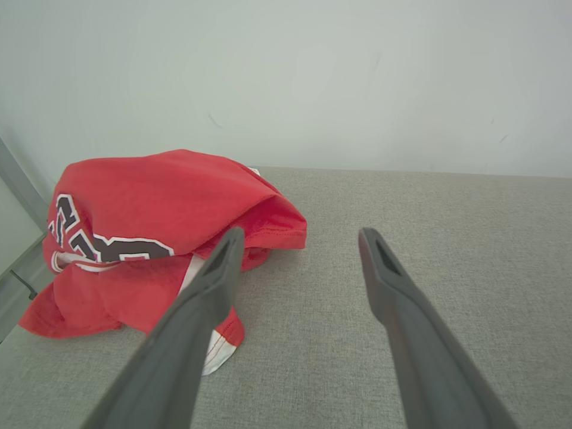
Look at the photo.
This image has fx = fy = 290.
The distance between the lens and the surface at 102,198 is 20.4 centimetres.
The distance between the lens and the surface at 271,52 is 47.6 centimetres.
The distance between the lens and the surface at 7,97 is 58.3 centimetres.
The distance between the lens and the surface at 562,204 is 33.4 centimetres.
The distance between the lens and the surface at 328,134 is 55.1 centimetres.
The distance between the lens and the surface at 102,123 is 59.7 centimetres.
